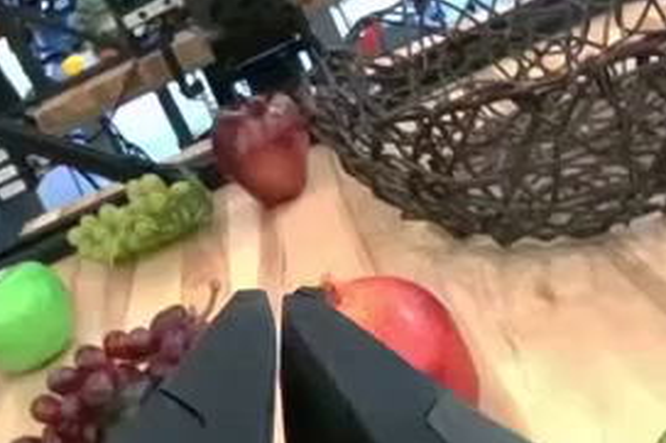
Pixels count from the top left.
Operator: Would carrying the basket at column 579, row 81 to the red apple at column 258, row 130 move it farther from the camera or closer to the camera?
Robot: farther
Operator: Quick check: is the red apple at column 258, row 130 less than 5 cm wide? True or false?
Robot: false
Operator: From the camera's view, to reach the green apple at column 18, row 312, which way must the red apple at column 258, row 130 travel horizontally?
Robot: left
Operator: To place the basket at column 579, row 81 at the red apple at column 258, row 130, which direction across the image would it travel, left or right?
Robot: left
